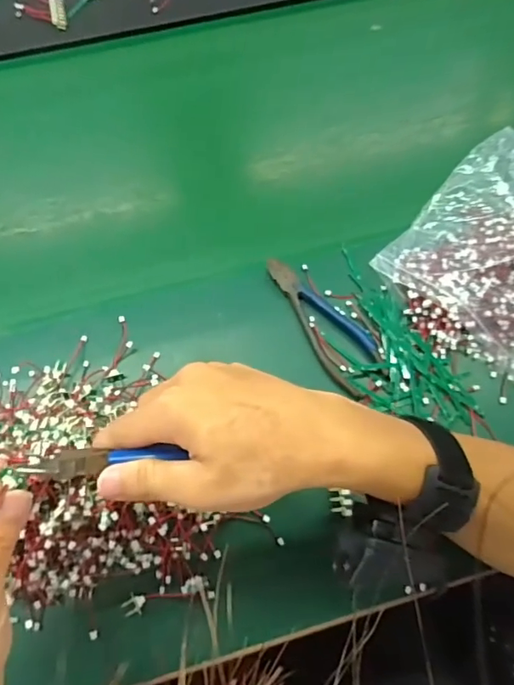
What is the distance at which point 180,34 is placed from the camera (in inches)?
23.80

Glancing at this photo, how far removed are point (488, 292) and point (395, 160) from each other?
0.21m

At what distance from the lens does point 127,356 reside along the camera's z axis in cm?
44.7

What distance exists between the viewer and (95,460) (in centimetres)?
26.8

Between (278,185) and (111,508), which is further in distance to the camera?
(278,185)

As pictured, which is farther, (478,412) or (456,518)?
(478,412)

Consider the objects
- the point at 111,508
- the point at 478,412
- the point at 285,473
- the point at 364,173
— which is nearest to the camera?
the point at 285,473

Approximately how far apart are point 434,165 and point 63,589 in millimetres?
525

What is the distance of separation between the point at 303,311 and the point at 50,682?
0.34m

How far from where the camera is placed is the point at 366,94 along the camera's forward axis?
1.956ft

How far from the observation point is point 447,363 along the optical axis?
44.0 cm

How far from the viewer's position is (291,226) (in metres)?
0.66

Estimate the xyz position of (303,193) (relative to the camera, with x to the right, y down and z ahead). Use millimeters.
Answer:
(58, -185, 637)

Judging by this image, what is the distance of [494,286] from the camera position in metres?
0.45

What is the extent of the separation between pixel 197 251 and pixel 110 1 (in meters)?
0.34

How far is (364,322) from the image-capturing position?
455mm

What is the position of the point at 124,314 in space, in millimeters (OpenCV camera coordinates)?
(-119, -26, 461)

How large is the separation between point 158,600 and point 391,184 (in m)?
0.48

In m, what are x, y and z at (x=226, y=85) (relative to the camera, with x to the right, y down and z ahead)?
(-0.037, -0.311, 0.618)

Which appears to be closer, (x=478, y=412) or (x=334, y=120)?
(x=478, y=412)

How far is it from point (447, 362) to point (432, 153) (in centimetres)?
24.7

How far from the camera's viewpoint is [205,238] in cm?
69.5

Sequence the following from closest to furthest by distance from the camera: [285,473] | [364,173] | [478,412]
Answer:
[285,473] → [478,412] → [364,173]
